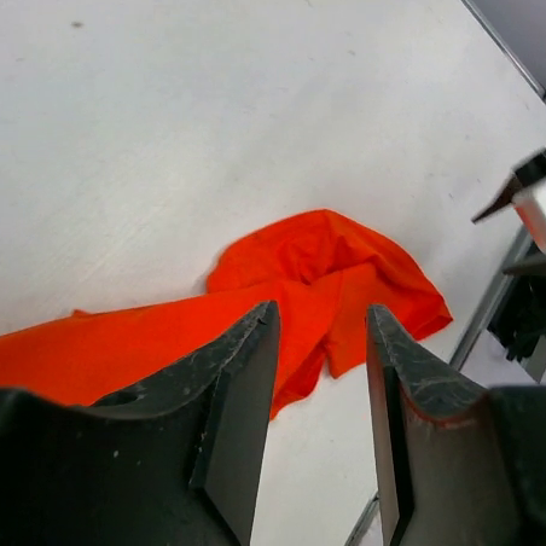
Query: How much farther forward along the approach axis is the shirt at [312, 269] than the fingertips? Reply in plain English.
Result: Moving straight along its axis, the tool tip reaches the level of the shirt at [312, 269] after 19.6 cm.
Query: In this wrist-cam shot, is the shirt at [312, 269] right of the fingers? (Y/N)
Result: N
